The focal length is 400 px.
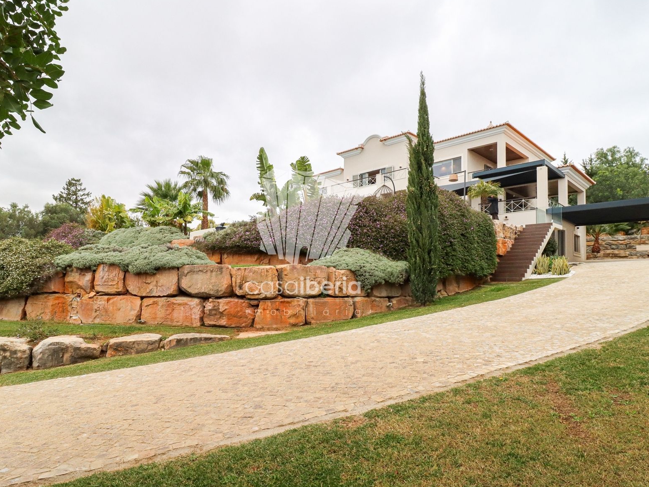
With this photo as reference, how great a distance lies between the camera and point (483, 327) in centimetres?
747

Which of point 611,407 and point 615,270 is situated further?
point 615,270

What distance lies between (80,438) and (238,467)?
5.78 ft

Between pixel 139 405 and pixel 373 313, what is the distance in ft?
24.1

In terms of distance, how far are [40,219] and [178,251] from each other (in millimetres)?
27793

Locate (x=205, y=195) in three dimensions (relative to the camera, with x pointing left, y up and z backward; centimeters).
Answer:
(715, 288, -2356)

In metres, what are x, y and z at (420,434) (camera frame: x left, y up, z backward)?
(-0.81, -1.61, -3.40)

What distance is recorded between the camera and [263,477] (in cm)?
284

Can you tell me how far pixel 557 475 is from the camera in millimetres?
2773

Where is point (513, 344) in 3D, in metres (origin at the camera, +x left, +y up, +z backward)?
(-2.89, -1.55, -6.18)

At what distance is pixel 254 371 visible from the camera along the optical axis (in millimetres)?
5672

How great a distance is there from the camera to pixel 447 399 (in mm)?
4104

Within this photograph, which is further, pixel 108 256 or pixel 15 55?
pixel 108 256

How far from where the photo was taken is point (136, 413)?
420 cm

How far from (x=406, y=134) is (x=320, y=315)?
227 inches

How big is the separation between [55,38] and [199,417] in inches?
136

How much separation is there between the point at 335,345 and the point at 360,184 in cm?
1997

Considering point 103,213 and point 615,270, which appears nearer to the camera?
point 615,270

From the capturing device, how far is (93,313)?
10622 mm

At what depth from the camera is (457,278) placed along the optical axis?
14.0m

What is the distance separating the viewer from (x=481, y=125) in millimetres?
24107

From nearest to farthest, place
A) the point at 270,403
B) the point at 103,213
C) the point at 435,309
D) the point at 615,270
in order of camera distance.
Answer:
the point at 270,403 < the point at 435,309 < the point at 615,270 < the point at 103,213

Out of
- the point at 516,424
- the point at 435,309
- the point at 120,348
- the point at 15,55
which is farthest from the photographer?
the point at 435,309
